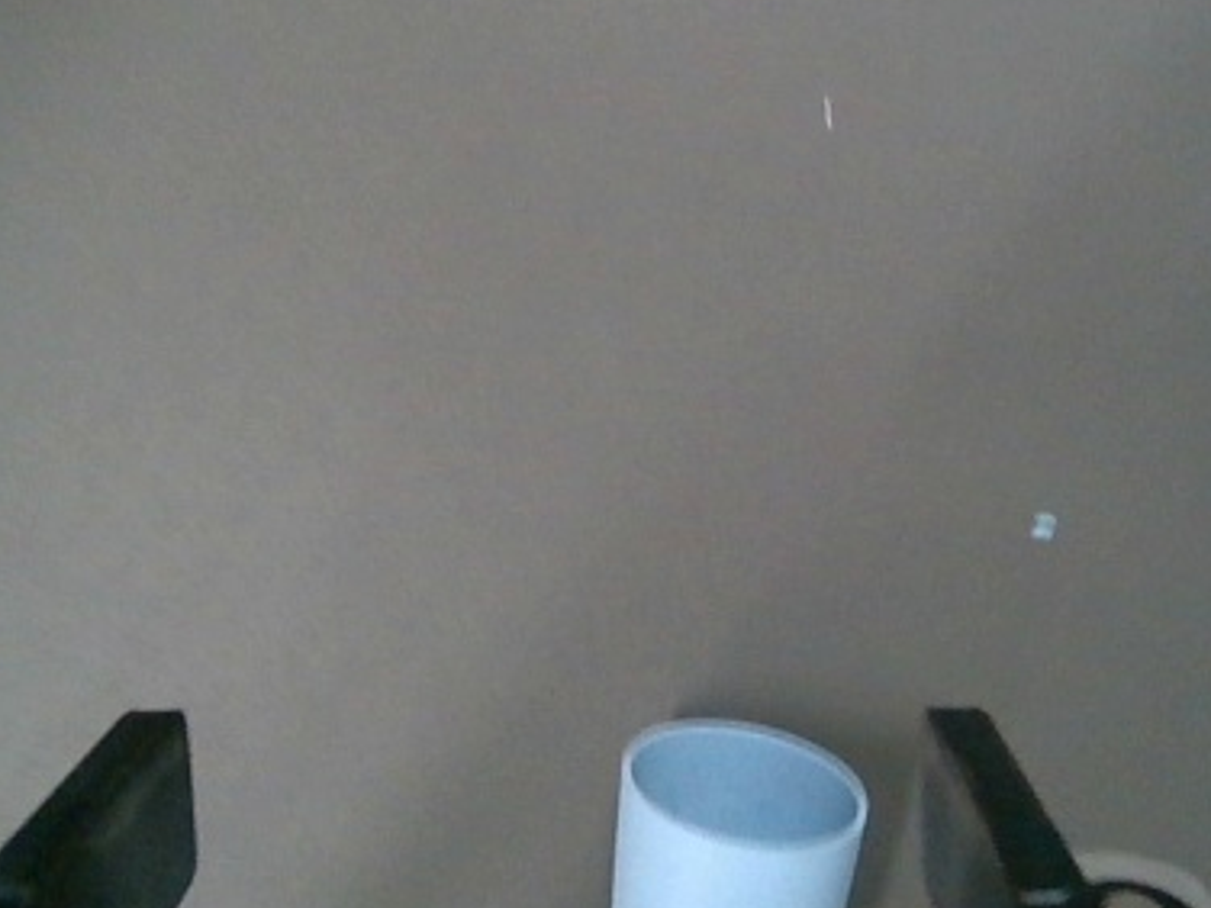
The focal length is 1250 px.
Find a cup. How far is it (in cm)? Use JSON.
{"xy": [735, 887], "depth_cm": 37.8}
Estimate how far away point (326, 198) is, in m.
0.443
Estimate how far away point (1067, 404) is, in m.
0.430
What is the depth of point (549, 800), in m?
0.442
